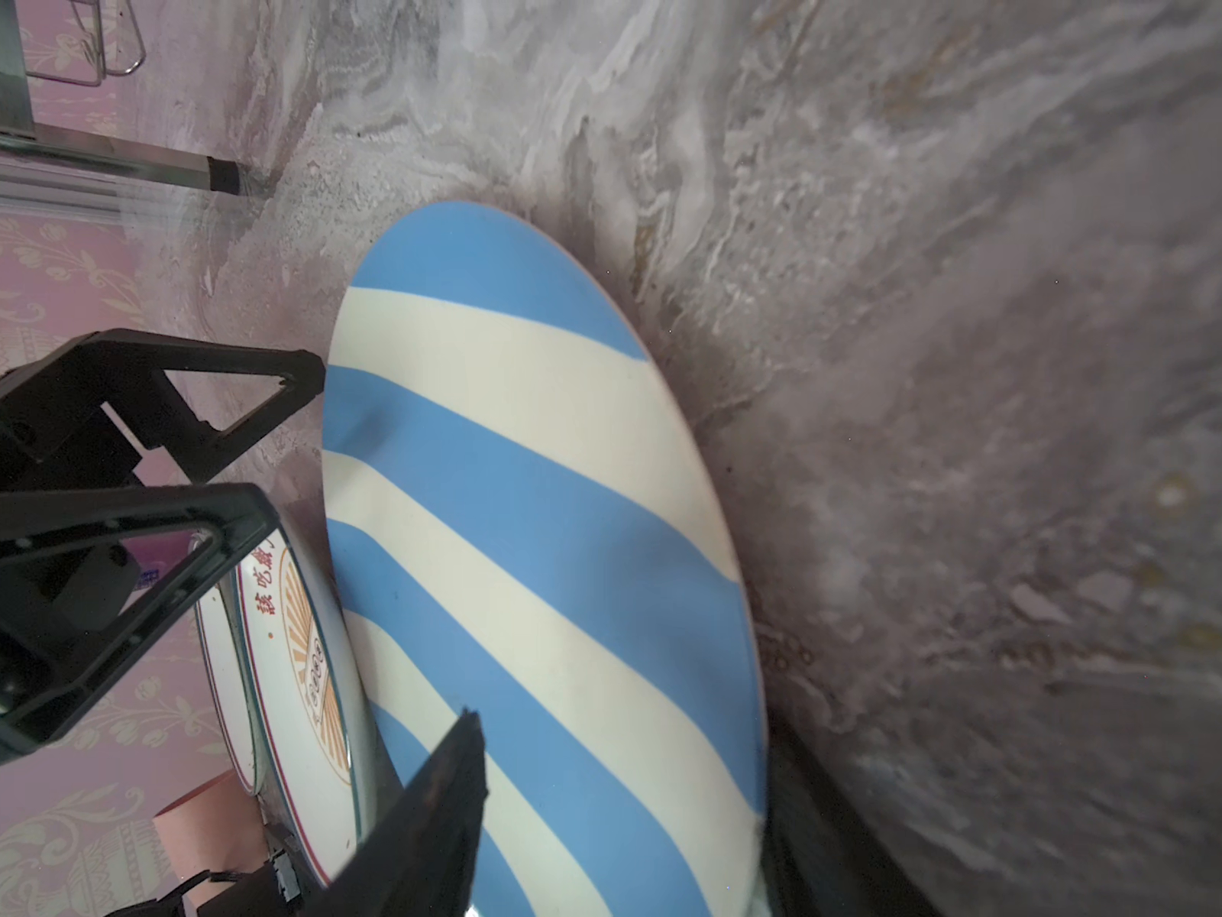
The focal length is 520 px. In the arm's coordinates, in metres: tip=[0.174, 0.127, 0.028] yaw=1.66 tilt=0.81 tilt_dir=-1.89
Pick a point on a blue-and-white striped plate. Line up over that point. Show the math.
Blue-and-white striped plate: at (532, 552)
Spot straight below the gripper: (661, 701)
Gap right in the image ≈ -0.041 m
Gap up in the image ≈ 0.019 m
Image right, in the arm's axes = (cos(yaw), sin(yaw)) = (cos(1.66), sin(1.66)) = (-0.089, 0.996)
Image up, in the arm's axes = (-sin(yaw), cos(yaw)) = (-0.996, -0.089)
Move = gap right × image right + gap up × image up = -0.041 × (-0.089, 0.996) + 0.019 × (-0.996, -0.089) = (-0.015, -0.043) m
Goal = tip + move = (0.174, 0.127) + (-0.015, -0.043) = (0.159, 0.084) m
Distance to move = √((-0.015)² + (-0.043)²) = 0.046 m
Already lined up (within 0.02 m)? 0.046 ≥ 0.02, so no
